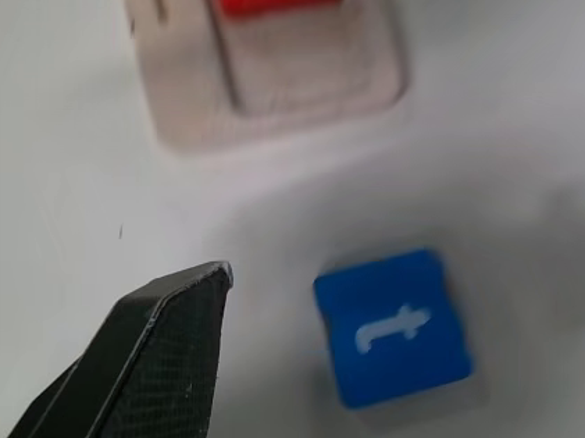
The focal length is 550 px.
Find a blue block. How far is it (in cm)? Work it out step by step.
Pixel: (386, 309)
Edges: (330, 344), (453, 309)
Size in pixels = √((453 − 330)² + (344 − 309)²) = 128 px
Real size ≈ 3.2 cm
Distance = focal length × real size ÷ size in pixels = 550 × 3.2 ÷ 128 = 13.8 cm
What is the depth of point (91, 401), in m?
0.060
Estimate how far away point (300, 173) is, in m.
0.153
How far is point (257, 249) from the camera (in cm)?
14.9
